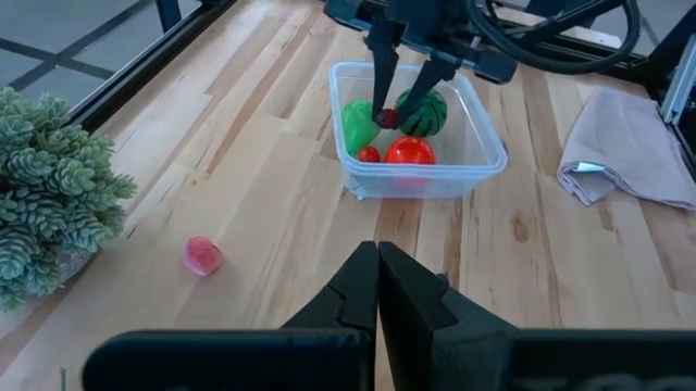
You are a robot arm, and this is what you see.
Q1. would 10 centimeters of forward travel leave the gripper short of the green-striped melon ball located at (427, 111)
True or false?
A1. True.

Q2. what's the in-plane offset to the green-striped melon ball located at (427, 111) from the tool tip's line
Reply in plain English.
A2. 7.5 centimeters to the right and 1.4 centimeters up.

